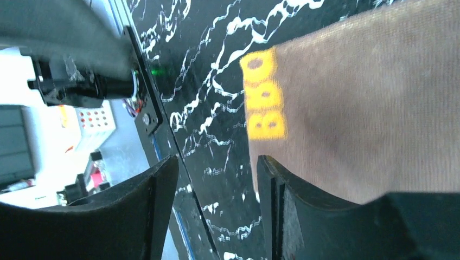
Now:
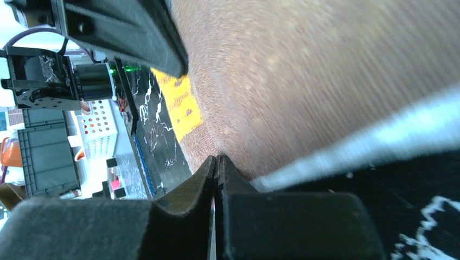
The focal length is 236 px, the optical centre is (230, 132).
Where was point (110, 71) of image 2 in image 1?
[134, 72]
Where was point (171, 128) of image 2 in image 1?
[225, 142]
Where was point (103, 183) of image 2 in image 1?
[79, 175]
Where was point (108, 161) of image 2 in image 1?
[92, 154]
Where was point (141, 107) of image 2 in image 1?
[174, 114]
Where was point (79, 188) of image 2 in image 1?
[33, 177]
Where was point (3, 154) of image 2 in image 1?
out of view
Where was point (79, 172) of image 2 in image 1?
[34, 160]
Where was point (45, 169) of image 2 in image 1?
out of view
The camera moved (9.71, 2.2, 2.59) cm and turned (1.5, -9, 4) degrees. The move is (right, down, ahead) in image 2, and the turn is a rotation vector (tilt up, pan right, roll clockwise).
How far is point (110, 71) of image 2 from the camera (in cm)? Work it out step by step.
Match in image 1: (134, 72)
Lens distortion: small
With the camera's turn undone = (134, 72) rotated by (-1.5, 9, -4) degrees = (172, 87)
Parallax in x = 172 - 110 = 62 px
Pixels from centre = 172 - 230 = -58 px
Depth = (focal length × move right - pixels from centre × move ahead) / parallax = (236 × 9.71 - (-58) × 2.59) / 62 = (2291.56 - (-150.22)) / 62 = 2441.78 / 62 = 39.4 cm
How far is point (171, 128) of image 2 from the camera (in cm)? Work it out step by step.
Match in image 1: (225, 142)
Lens distortion: small
With the camera's turn undone = (225, 142) rotated by (-1.5, 9, -4) degrees = (263, 147)
Parallax in x = 263 - 171 = 92 px
Pixels from centre = 263 - 230 = 33 px
Depth = (focal length × move right - pixels from centre × move ahead) / parallax = (236 × 9.71 - 33 × 2.59) / 92 = (2291.56 - 85.47) / 92 = 2206.09 / 92 = 24.0 cm
